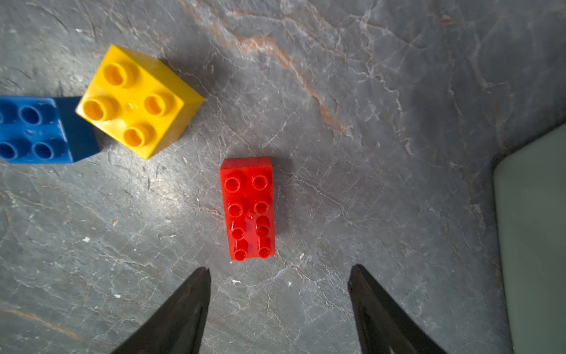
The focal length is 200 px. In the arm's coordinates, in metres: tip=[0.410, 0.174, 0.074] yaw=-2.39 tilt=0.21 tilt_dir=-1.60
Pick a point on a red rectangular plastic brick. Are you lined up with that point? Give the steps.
Red rectangular plastic brick: pixel (246, 175)
Where the gripper would land: (271, 233)
Gap right in the image ≈ -0.015 m
Gap up in the image ≈ 0.037 m
Image right, in the arm's axes = (cos(yaw), sin(yaw)) = (cos(-2.39), sin(-2.39)) = (-0.731, -0.683)
Image up, in the arm's axes = (-sin(yaw), cos(yaw)) = (0.683, -0.731)
Move = gap right × image right + gap up × image up = -0.015 × (-0.731, -0.683) + 0.037 × (0.683, -0.731) = (0.036, -0.017) m
Goal = tip + move = (0.410, 0.174) + (0.036, -0.017) = (0.446, 0.157) m
Distance to move = √(0.036² + (-0.017)²) = 0.040 m
Lined up (within 0.02 m)? 0.040 ≥ 0.02, so no
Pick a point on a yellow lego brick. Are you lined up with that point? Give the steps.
Yellow lego brick: pixel (138, 102)
Where the gripper would land: (271, 233)
Gap right in the image ≈ -0.057 m
Gap up in the image ≈ 0.077 m
Image right, in the arm's axes = (cos(yaw), sin(yaw)) = (cos(-2.39), sin(-2.39)) = (-0.731, -0.683)
Image up, in the arm's axes = (-sin(yaw), cos(yaw)) = (0.683, -0.731)
Move = gap right × image right + gap up × image up = -0.057 × (-0.731, -0.683) + 0.077 × (0.683, -0.731) = (0.094, -0.017) m
Goal = tip + move = (0.410, 0.174) + (0.094, -0.017) = (0.504, 0.157) m
Distance to move = √(0.094² + (-0.017)²) = 0.096 m
Lined up (within 0.02 m)? 0.096 ≥ 0.02, so no
